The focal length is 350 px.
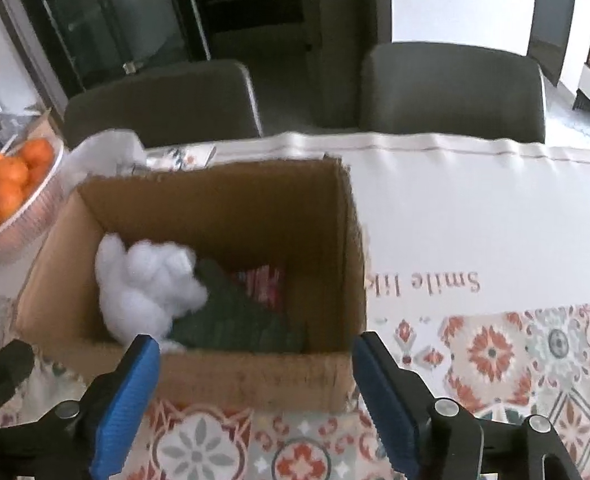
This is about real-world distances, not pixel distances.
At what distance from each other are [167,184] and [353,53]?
1410 millimetres

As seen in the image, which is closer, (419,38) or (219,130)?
(219,130)

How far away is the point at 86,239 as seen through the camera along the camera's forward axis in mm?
276

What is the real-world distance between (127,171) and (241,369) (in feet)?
1.106

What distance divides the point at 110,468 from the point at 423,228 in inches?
15.40

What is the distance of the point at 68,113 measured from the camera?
514 millimetres

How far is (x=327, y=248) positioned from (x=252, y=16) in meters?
2.982

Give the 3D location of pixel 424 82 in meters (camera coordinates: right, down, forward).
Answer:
(0.218, -0.255, 0.503)

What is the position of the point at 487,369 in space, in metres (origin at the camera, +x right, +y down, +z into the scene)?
(0.189, 0.121, 0.283)

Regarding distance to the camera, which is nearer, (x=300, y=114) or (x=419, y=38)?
(x=419, y=38)

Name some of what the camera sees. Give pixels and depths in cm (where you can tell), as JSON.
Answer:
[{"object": "white fluffy soft toy", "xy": [142, 288], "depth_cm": 24.6}, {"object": "open cardboard box", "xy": [340, 221]}]

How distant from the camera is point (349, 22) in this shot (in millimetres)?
1255

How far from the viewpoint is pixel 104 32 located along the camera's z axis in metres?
1.149

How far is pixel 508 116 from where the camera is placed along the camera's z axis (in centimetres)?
51.2

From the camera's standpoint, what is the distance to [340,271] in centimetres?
30.5

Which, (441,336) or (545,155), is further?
(545,155)

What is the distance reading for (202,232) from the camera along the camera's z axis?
0.306 metres

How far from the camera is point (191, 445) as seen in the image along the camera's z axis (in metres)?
0.263
